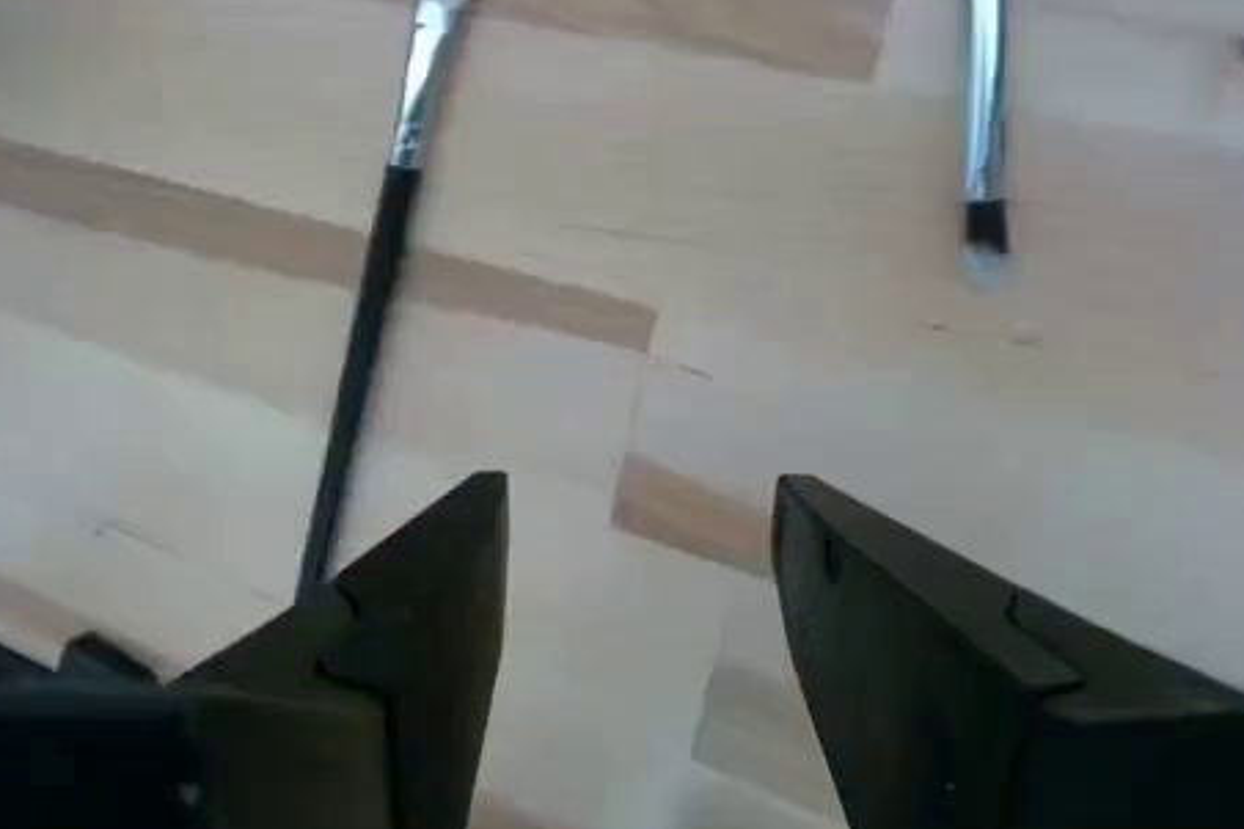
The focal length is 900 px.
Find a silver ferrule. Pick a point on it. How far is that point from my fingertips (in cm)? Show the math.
Where the fingertips would meet: pixel (646, 507), depth: about 10.9 cm
Silver ferrule: pixel (438, 20), depth: about 16.2 cm
Forward = object depth - fingertip depth = 16.2 - 10.9 = 5.3 cm
Right of the fingertips: about -3.2 cm
Down from the fingertips: about -7.9 cm
Straight-line distance = sqrt(forward^2 + right^2 + down^2) = sqrt(5.3^2 + (-3.2)^2 + (-7.9)^2) = 10.0 cm
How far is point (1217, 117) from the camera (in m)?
0.124
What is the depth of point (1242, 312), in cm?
12.8
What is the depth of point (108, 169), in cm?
20.1
